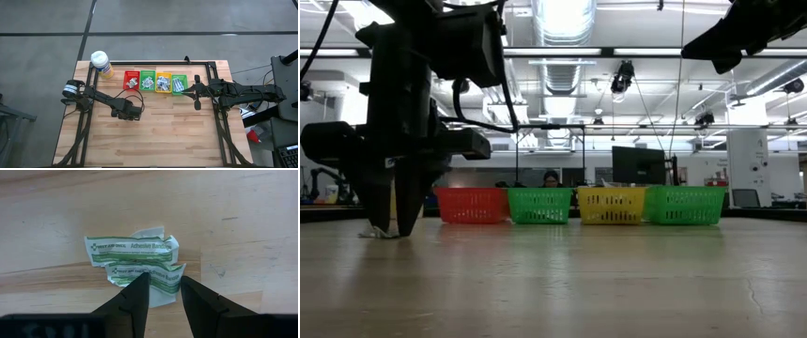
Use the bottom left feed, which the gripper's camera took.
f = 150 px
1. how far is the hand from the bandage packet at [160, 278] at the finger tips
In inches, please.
The fingertips are 0.2 inches from the bandage packet at [160, 278].
